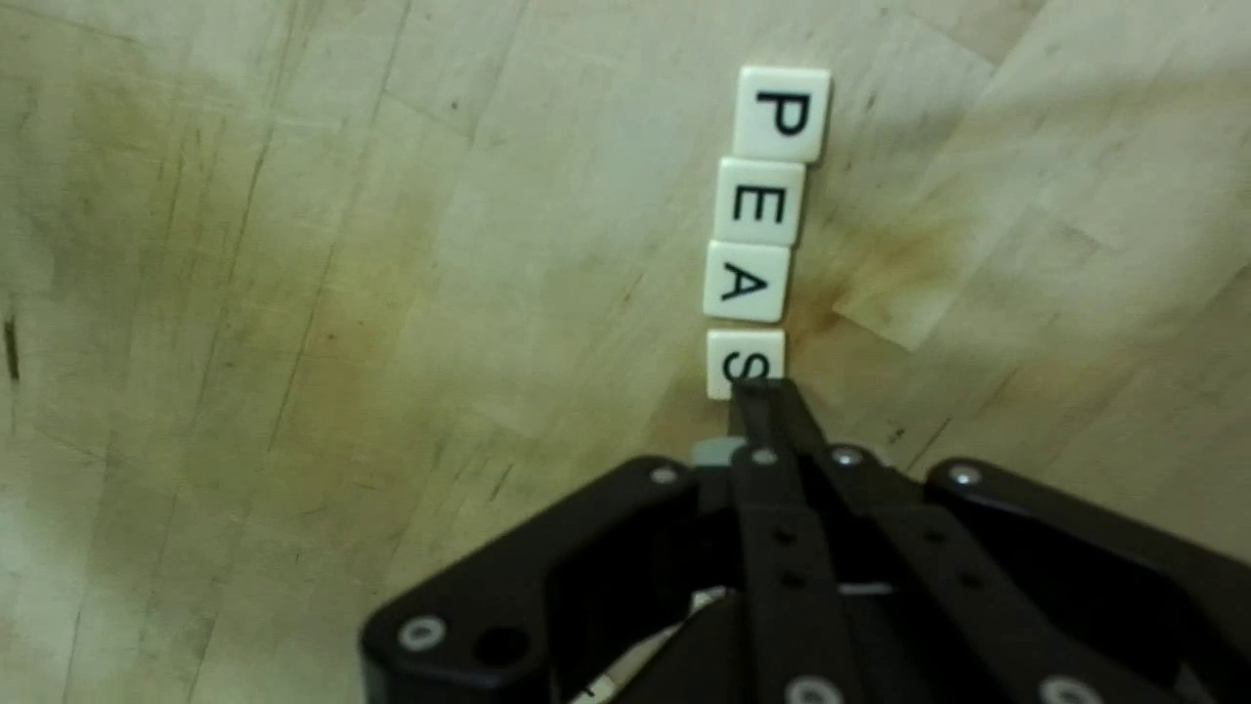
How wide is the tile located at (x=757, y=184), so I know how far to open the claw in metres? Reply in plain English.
0.019 meters, roughly.

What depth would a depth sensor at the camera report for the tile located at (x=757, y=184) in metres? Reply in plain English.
The tile located at (x=757, y=184) sits about 0.160 meters away.

